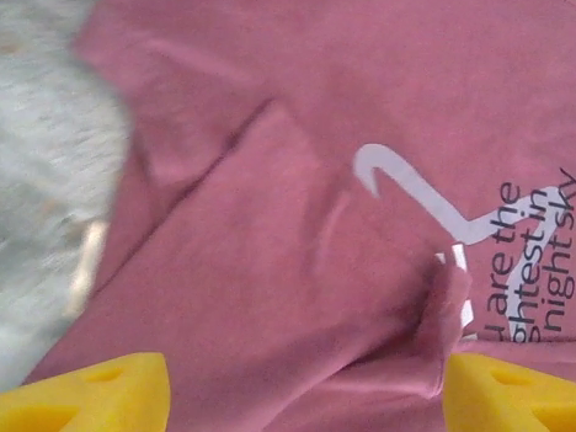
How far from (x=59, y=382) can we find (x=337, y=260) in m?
0.169

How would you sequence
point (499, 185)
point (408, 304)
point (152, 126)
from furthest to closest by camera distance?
point (499, 185) → point (408, 304) → point (152, 126)

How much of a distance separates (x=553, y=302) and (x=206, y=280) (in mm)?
201

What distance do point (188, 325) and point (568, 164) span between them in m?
0.237

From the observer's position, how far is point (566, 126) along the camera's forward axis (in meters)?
0.286

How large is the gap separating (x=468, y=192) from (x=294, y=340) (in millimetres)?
123

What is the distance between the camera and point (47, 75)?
0.201 meters

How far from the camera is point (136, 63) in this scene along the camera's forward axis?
0.211 metres

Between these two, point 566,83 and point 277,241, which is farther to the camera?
point 566,83

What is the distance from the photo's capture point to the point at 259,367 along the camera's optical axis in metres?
0.221

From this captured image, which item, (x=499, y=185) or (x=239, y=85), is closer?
(x=239, y=85)

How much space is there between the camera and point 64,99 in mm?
203

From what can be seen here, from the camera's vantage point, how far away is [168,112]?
21.5cm

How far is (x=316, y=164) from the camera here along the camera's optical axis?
23.5 centimetres

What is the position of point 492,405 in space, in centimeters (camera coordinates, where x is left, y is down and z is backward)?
(-3.1, 2.8, -7.2)

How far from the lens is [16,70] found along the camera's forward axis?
197 millimetres

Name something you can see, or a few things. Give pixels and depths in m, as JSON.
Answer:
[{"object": "maroon t-shirt", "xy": [305, 88], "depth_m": 0.235}]

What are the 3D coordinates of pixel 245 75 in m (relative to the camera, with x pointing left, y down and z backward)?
(0.020, -0.066, -0.226)
